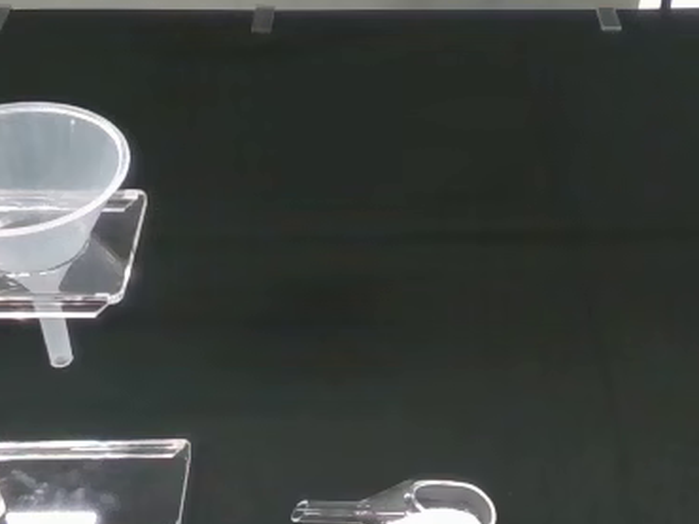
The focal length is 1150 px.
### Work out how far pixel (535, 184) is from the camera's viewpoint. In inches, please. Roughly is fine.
33in.

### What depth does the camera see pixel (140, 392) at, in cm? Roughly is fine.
69cm.

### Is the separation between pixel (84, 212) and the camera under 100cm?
Yes.

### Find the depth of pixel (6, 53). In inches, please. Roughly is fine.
39in.

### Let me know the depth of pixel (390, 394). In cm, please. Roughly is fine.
68cm.

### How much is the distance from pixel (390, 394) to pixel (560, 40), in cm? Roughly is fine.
46cm.

